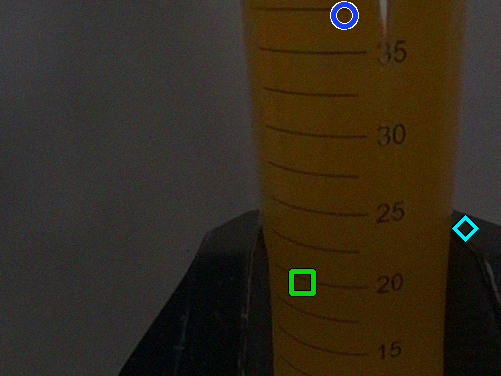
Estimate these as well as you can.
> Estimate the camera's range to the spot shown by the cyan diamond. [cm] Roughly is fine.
8 cm or so.
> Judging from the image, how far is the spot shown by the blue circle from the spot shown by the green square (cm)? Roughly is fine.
Estimated: 3 cm.
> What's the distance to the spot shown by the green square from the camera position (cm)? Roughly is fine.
Maybe 8 cm.
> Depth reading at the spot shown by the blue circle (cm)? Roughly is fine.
I'd estimate 7 cm.
